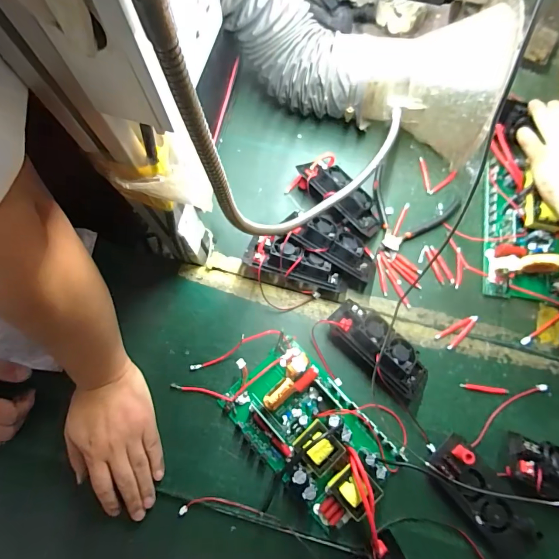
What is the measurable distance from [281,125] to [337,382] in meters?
0.406

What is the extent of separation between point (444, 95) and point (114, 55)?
45.6 centimetres

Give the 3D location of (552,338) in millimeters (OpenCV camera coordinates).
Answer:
(383, 84, 492)

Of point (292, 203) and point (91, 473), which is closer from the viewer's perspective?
point (91, 473)

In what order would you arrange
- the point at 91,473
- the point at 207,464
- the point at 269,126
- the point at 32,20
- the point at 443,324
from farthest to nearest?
the point at 269,126
the point at 443,324
the point at 207,464
the point at 91,473
the point at 32,20

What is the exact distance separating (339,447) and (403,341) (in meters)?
0.155

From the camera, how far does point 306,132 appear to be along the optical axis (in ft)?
1.845

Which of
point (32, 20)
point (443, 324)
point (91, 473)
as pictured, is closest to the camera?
point (32, 20)

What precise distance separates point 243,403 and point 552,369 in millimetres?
426

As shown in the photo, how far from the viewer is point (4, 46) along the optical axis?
174mm

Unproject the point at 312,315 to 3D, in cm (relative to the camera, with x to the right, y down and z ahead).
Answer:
(4.6, 5.1, 49.0)

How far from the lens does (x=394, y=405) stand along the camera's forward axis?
0.464 m

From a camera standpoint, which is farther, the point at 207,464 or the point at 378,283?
the point at 378,283

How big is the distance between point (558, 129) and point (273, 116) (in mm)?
407

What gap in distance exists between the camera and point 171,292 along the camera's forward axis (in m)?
0.495

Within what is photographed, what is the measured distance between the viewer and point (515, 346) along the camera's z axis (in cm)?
48.8

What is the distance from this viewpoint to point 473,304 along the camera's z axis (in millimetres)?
498

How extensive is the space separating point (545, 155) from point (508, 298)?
0.201 m

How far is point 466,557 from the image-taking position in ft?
1.389

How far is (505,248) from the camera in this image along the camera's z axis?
49.1 cm

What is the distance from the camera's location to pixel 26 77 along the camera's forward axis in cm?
19.3

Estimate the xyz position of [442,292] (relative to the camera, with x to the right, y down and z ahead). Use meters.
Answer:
(0.233, 0.019, 0.502)

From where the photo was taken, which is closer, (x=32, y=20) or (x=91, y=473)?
(x=32, y=20)
